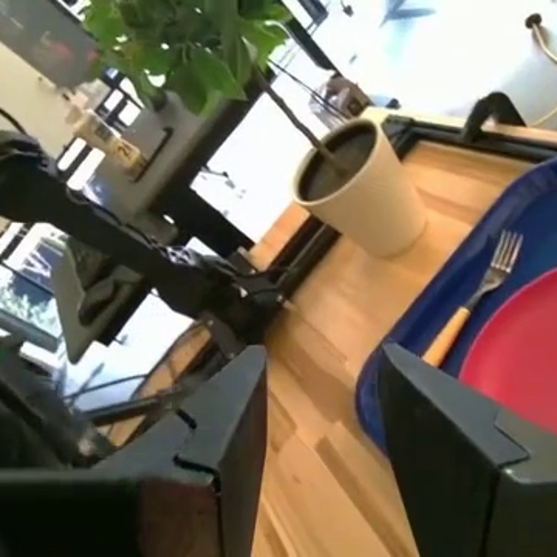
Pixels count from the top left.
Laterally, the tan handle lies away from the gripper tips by 15 centimetres right.
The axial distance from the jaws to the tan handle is 36 centimetres.
